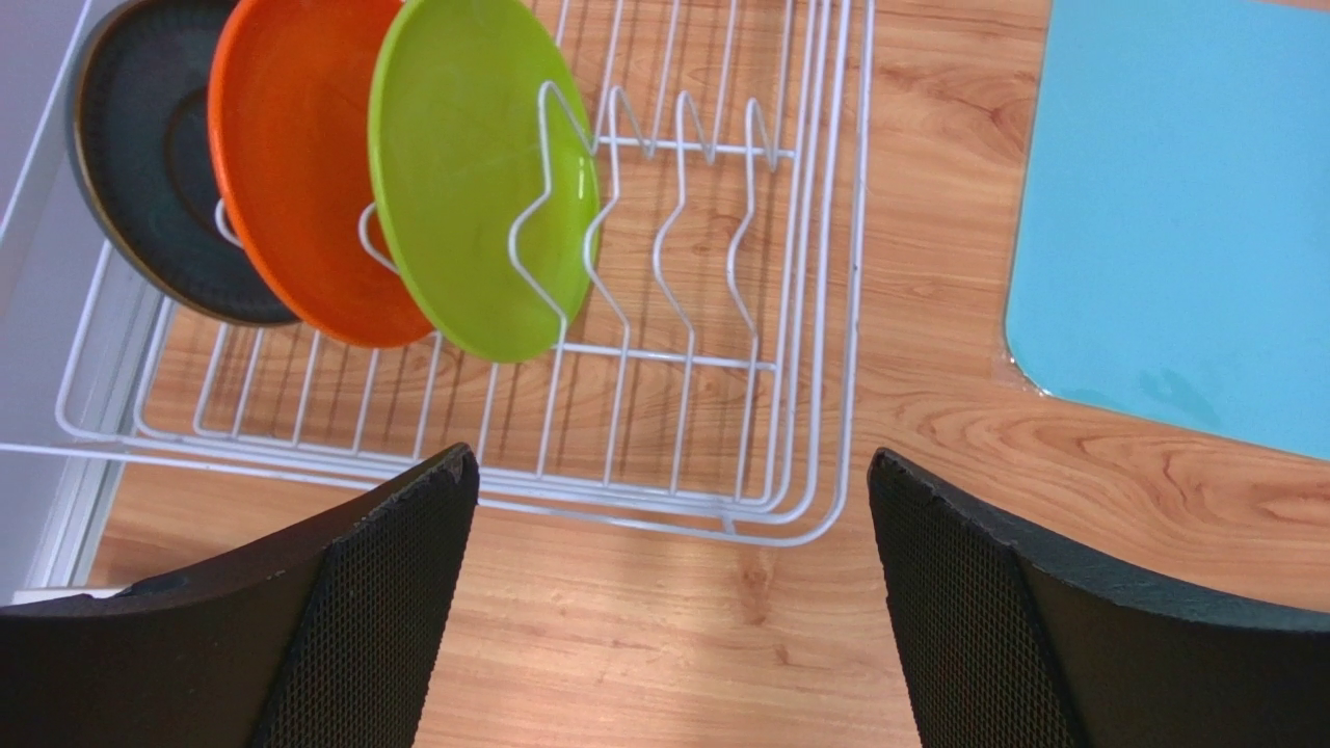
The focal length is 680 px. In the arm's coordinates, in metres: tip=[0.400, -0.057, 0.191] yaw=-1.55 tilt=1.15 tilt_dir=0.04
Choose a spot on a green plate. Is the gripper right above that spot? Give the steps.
Green plate: at (469, 55)
Going straight down, the gripper lands at: (688, 522)
Offset right in the picture ≈ -0.082 m
Offset up in the picture ≈ 0.166 m
Picture right, in the arm's axes = (cos(yaw), sin(yaw)) = (cos(-1.55), sin(-1.55)) = (0.021, -1.000)
Picture up, in the arm's axes = (-sin(yaw), cos(yaw)) = (1.000, 0.021)
Move = offset right × picture right + offset up × picture up = -0.082 × (0.021, -1.000) + 0.166 × (1.000, 0.021) = (0.164, 0.085) m
New position = tip + move = (0.400, -0.057) + (0.164, 0.085) = (0.564, 0.028) m
Length of the move = √(0.164² + 0.085²) = 0.185 m
Lined up (within 0.02 m)? 0.185 ≥ 0.02, so no
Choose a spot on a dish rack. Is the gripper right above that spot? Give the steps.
Dish rack: at (667, 427)
Going straight down, the gripper lands at: (688, 522)
Offset right in the picture ≈ -0.010 m
Offset up in the picture ≈ 0.046 m
Picture right, in the arm's axes = (cos(yaw), sin(yaw)) = (cos(-1.55), sin(-1.55)) = (0.021, -1.000)
Picture up, in the arm's axes = (-sin(yaw), cos(yaw)) = (1.000, 0.021)
Move = offset right × picture right + offset up × picture up = -0.010 × (0.021, -1.000) + 0.046 × (1.000, 0.021) = (0.046, 0.011) m
New position = tip + move = (0.400, -0.057) + (0.046, 0.011) = (0.446, -0.046) m
Length of the move = √(0.046² + 0.011²) = 0.047 m
Lined up (within 0.02 m)? 0.047 ≥ 0.02, so no
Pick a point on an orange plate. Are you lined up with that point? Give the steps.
Orange plate: at (297, 48)
Going straight down, the gripper lands at: (688, 522)
Offset right in the picture ≈ -0.141 m
Offset up in the picture ≈ 0.160 m
Picture right, in the arm's axes = (cos(yaw), sin(yaw)) = (cos(-1.55), sin(-1.55)) = (0.021, -1.000)
Picture up, in the arm's axes = (-sin(yaw), cos(yaw)) = (1.000, 0.021)
Move = offset right × picture right + offset up × picture up = -0.141 × (0.021, -1.000) + 0.160 × (1.000, 0.021) = (0.157, 0.144) m
New position = tip + move = (0.400, -0.057) + (0.157, 0.144) = (0.557, 0.087) m
Length of the move = √(0.157² + 0.144²) = 0.213 m
Lined up (within 0.02 m)? 0.213 ≥ 0.02, so no
